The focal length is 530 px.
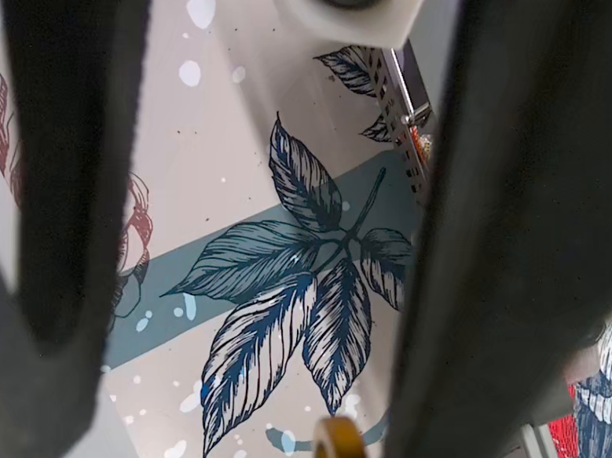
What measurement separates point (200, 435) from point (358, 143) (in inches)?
14.34

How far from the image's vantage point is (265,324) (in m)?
0.607

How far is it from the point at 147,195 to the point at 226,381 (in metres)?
0.213

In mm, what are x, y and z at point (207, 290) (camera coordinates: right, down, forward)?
(-111, 68, 603)

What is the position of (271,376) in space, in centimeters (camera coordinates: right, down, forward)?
(-4.0, 16.3, 60.7)

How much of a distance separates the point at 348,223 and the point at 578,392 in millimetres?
331

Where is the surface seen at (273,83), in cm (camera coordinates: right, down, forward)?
(-3.4, -14.1, 60.2)

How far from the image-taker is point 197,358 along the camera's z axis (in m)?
0.602

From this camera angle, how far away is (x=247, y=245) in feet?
1.983

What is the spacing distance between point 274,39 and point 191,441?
43.0cm

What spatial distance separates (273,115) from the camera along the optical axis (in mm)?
603

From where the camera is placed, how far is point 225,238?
0.603 m

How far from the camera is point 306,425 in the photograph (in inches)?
24.03

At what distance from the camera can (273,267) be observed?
0.607m

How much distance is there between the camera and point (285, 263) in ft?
1.992

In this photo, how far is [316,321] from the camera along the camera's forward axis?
609 millimetres
